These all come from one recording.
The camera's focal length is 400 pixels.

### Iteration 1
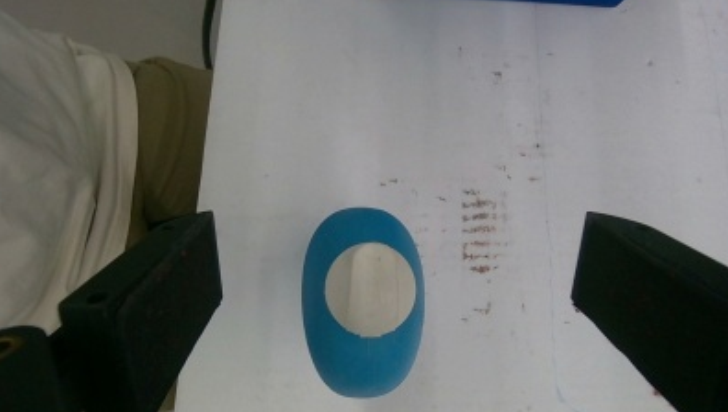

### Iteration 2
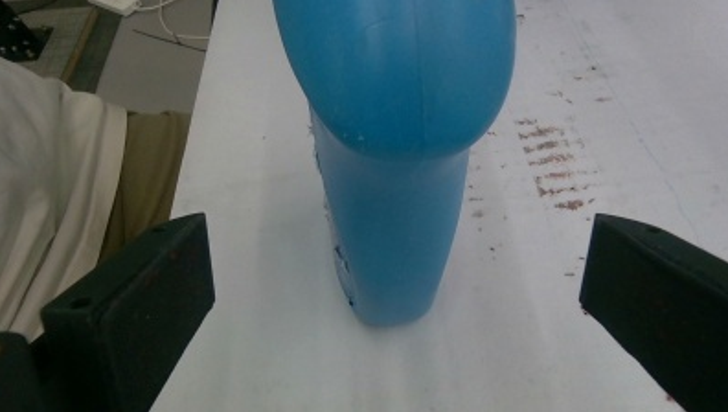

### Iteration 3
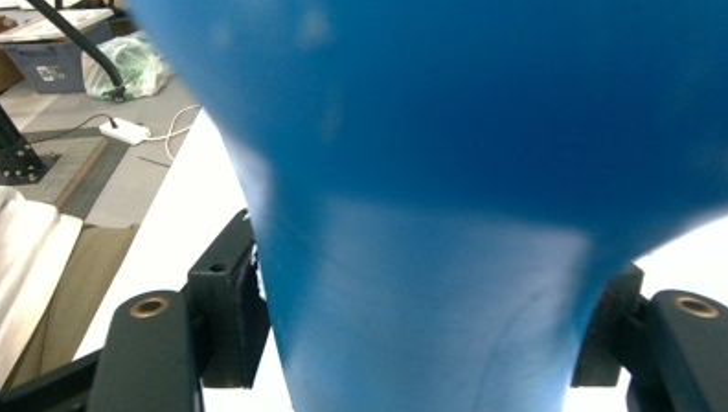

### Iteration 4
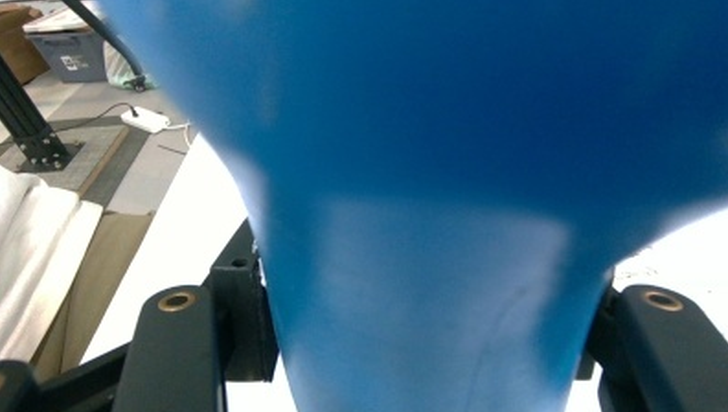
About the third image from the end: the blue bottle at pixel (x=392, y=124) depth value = 0.08 m
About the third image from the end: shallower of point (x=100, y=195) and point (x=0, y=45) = Point (x=100, y=195)
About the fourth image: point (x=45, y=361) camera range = 0.26 m
